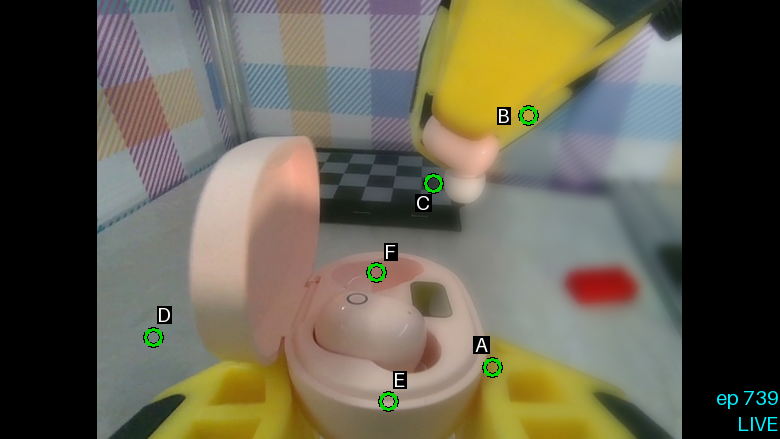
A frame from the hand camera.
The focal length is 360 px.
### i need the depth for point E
Roughly 5.4 centimetres

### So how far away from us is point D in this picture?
Roughly 34.1 centimetres

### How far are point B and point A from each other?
Roughly 8.5 centimetres

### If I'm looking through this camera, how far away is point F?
Roughly 10.0 centimetres

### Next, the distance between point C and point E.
Roughly 48.7 centimetres

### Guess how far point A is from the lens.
Roughly 6.7 centimetres

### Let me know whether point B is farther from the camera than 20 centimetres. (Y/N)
N

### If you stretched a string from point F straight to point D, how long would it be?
Roughly 34.1 centimetres

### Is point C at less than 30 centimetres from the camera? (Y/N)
N

